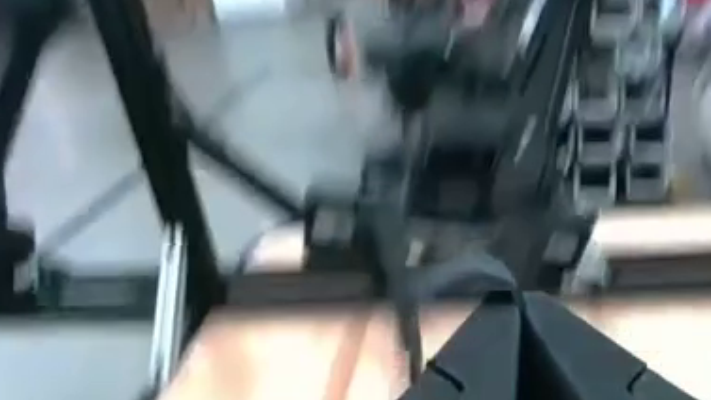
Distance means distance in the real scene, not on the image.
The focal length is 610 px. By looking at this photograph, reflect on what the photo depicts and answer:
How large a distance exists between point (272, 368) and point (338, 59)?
13.931 feet

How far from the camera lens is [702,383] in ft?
1.603

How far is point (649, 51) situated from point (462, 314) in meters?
1.687

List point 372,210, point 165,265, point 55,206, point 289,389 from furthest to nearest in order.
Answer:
point 55,206
point 165,265
point 289,389
point 372,210

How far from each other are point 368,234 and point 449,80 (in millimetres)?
115

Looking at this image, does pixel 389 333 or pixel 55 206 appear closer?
pixel 389 333

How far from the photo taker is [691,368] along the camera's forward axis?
50.6cm

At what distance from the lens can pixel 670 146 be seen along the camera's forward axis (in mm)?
2091

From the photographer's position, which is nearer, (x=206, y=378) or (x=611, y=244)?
(x=206, y=378)

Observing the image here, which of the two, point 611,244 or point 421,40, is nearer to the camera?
point 421,40

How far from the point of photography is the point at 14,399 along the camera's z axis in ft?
6.498

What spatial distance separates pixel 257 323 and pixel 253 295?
35mm

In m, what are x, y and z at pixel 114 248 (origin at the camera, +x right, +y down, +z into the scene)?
(-1.002, 0.206, 2.778)

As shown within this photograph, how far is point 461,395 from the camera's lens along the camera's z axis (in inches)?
2.60

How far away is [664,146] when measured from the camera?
6.807 feet

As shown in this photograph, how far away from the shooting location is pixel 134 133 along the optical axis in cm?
61.9

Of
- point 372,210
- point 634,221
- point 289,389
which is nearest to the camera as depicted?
point 372,210

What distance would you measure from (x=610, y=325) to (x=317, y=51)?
16.225 feet

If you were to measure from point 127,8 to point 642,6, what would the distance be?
70.77 inches

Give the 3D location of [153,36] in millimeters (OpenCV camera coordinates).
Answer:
(-179, -148, 595)

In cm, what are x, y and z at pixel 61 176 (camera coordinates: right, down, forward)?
(-154.1, -12.3, 354.7)

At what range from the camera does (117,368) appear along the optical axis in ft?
6.642

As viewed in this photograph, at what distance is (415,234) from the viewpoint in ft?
1.250
